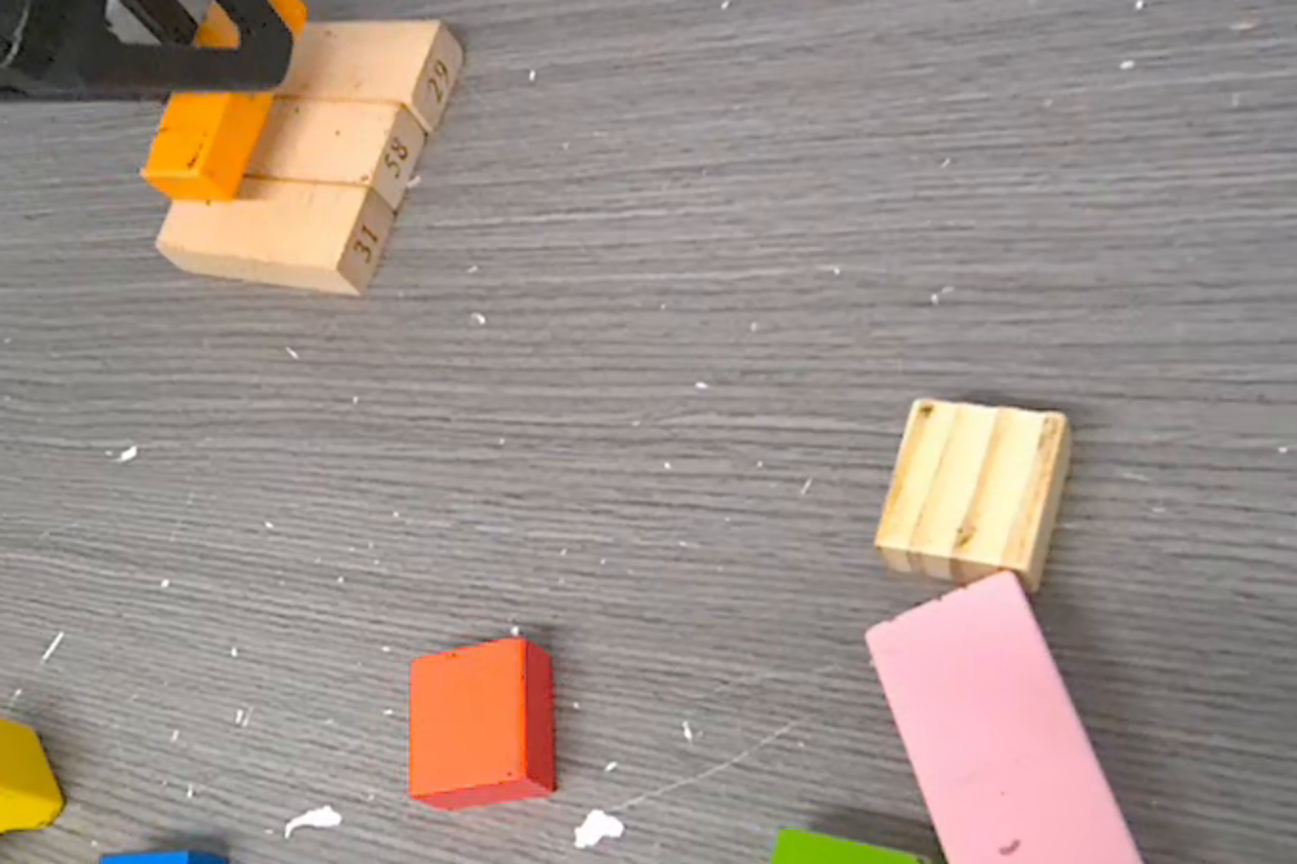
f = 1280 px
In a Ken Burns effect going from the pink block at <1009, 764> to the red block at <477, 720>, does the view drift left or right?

left

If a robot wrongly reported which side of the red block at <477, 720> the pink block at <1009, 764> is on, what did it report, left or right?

left

